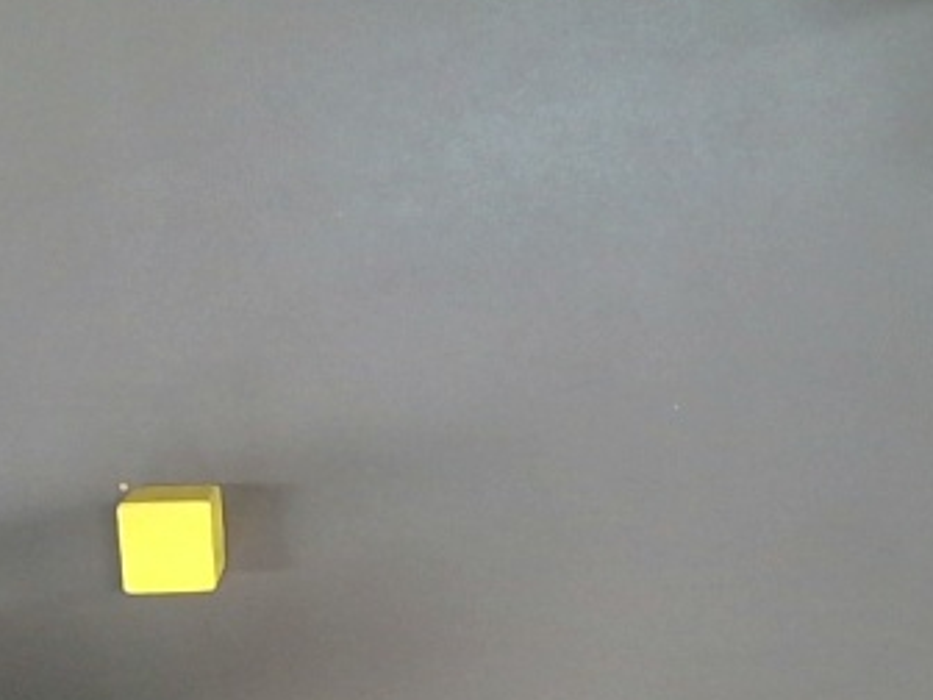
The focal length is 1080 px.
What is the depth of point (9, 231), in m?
0.578
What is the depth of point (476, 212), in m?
0.574
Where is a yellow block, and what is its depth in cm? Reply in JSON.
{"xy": [170, 526], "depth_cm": 55.2}
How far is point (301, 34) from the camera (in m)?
0.557
